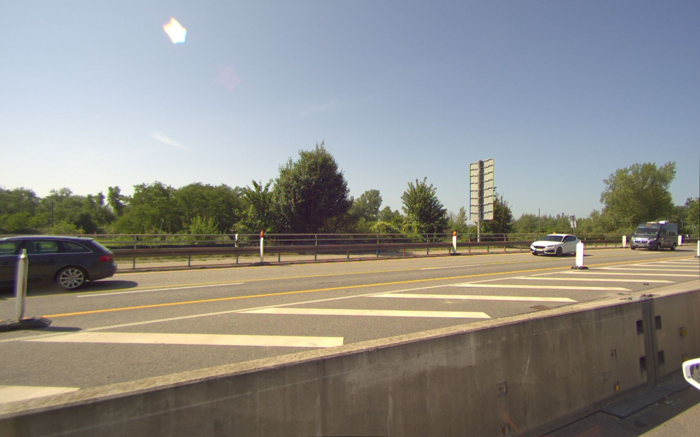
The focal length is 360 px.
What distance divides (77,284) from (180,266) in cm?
448

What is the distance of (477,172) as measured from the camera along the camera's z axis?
3226 centimetres

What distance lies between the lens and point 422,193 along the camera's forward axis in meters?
32.3

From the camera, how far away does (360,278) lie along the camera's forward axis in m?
12.2

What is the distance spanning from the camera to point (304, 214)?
83.0ft

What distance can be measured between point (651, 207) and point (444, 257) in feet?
170

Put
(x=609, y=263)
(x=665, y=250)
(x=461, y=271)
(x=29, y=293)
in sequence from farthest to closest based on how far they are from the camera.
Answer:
(x=665, y=250), (x=609, y=263), (x=461, y=271), (x=29, y=293)

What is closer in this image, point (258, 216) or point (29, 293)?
point (29, 293)

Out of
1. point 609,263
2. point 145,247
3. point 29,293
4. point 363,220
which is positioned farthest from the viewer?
point 363,220

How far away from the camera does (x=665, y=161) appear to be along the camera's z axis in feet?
174

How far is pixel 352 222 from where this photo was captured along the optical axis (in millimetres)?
25864

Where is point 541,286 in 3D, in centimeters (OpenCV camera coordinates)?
(596, 197, 1130)

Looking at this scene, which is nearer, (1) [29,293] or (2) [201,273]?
(1) [29,293]

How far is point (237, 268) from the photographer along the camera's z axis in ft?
45.9

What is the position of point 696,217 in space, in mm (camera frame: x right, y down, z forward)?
(62977, -553, 65701)

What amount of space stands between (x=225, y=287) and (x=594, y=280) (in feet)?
40.2

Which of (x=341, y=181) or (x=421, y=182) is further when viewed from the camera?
(x=421, y=182)

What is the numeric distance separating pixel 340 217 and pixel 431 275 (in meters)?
12.2

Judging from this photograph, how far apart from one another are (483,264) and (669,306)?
1333 cm

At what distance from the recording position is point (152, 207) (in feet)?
262

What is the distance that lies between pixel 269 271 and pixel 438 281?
602cm

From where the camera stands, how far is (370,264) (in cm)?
1598

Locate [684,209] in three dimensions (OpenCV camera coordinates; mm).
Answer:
(62736, -2010, 67943)
